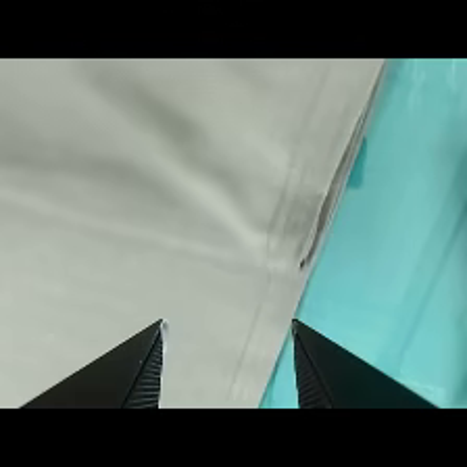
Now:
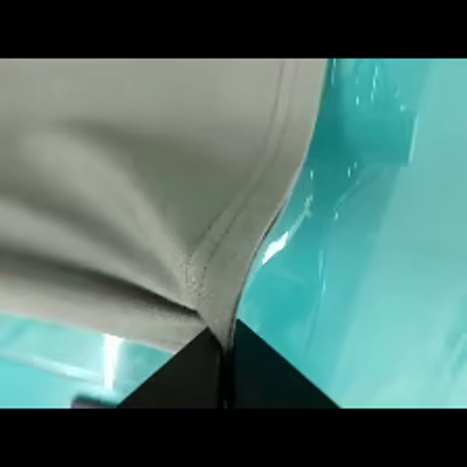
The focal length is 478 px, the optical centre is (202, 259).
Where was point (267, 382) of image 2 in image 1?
on the gripper
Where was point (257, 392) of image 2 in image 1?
on the gripper
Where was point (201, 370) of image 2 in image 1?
on the gripper
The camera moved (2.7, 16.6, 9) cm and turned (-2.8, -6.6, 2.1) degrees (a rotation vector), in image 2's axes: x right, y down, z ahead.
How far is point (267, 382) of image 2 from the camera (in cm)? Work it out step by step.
In image 1: it moves with the camera, so can't triangulate
Estimated depth ≈ 11.7 cm
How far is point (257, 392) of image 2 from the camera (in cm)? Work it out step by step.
In image 1: it moves with the camera, so can't triangulate
Estimated depth ≈ 11.3 cm
